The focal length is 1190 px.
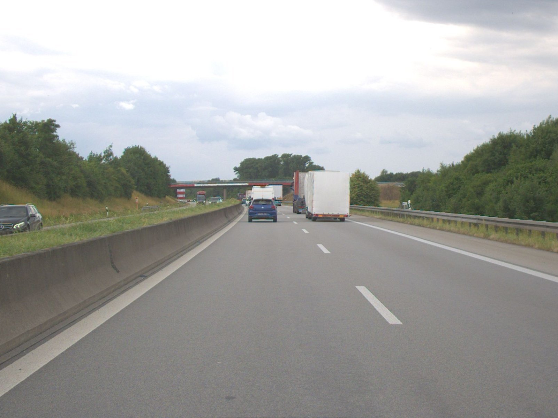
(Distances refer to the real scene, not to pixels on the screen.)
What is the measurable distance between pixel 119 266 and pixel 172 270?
432cm

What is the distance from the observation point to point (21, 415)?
26.9ft

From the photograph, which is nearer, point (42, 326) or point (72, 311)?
point (42, 326)

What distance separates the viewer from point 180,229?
3158 centimetres

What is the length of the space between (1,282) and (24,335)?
0.58m

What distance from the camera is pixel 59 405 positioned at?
337 inches

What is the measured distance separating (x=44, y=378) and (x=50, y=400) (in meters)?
1.09

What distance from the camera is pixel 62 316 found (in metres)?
13.7

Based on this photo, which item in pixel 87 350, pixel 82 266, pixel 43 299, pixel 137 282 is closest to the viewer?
pixel 87 350

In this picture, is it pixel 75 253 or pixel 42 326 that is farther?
pixel 75 253

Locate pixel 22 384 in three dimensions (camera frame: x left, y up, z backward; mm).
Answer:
(2033, -1382, -9497)

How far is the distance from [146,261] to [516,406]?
14.8 m

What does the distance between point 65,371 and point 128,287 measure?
29.9 ft

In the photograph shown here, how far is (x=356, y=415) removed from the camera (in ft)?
26.7

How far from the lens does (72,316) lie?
1425 cm

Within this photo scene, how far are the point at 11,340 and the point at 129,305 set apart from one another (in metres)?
5.17

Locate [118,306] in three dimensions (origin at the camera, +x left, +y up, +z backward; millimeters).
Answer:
(2175, -1308, -16234)

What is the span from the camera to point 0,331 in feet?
36.9

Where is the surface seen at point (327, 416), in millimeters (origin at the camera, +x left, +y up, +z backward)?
(-332, -1415, -8193)

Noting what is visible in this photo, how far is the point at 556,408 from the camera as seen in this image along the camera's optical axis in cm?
854

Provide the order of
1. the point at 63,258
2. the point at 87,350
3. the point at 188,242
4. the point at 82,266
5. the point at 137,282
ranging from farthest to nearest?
the point at 188,242 > the point at 137,282 > the point at 82,266 > the point at 63,258 > the point at 87,350

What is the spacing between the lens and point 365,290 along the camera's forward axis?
19088mm

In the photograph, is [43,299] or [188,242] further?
[188,242]
